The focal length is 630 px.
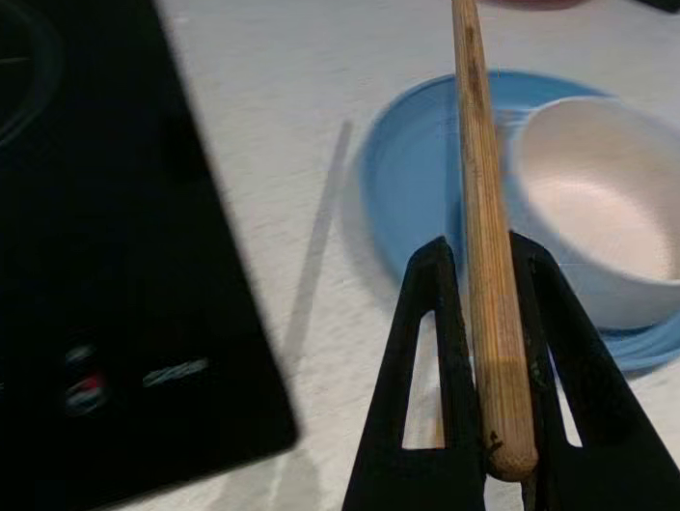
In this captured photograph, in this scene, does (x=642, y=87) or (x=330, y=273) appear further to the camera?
(x=642, y=87)

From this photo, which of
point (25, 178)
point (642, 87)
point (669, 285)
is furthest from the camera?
point (642, 87)

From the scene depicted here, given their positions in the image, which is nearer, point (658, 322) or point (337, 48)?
point (658, 322)

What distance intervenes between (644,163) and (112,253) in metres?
0.265

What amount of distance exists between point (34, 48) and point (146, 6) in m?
0.075

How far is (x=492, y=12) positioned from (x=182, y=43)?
0.230 metres

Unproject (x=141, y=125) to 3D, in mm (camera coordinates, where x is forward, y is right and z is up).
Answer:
(350, -101, 67)

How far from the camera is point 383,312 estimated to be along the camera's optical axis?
0.940 ft

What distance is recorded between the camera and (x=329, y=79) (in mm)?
400

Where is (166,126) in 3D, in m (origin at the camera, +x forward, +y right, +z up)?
(0.351, -0.089, 0.068)

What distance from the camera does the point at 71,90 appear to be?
36.4 cm

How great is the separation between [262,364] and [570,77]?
31.0cm

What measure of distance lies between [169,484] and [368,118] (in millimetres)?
233

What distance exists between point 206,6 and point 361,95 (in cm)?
13.2

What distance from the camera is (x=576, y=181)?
336mm

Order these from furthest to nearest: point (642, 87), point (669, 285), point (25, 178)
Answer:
point (642, 87) > point (25, 178) > point (669, 285)

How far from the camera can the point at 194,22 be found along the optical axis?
430 mm

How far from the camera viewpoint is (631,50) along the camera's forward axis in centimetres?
46.4

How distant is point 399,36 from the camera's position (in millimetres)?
440

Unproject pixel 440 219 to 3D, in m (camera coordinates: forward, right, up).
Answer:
(0.323, 0.052, 0.018)

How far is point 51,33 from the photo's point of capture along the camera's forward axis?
15.63 inches

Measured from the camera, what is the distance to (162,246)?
0.977 ft

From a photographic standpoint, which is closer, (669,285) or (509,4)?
(669,285)
